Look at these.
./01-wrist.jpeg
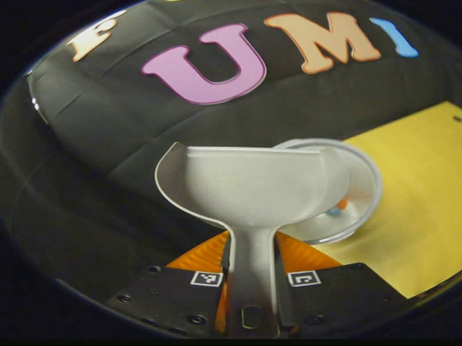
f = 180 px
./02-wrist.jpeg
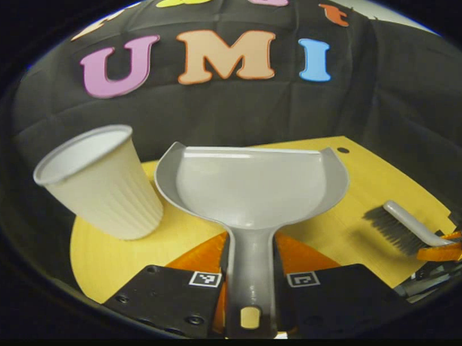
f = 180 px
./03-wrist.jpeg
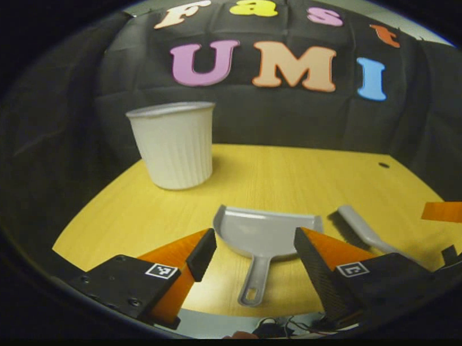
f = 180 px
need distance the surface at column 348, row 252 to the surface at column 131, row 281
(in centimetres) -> around 11.5 cm
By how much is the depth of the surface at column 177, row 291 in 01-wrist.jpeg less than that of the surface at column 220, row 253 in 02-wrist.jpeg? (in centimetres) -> 4.3 cm
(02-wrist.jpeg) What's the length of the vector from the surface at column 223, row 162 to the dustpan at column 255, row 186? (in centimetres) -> around 4.7 cm
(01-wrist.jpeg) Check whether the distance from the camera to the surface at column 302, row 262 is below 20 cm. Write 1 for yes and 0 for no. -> 1
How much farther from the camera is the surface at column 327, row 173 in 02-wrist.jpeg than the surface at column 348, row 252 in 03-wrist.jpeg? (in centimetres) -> 9.1 cm
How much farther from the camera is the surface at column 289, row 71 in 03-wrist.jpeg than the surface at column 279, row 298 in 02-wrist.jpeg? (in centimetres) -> 41.3 cm
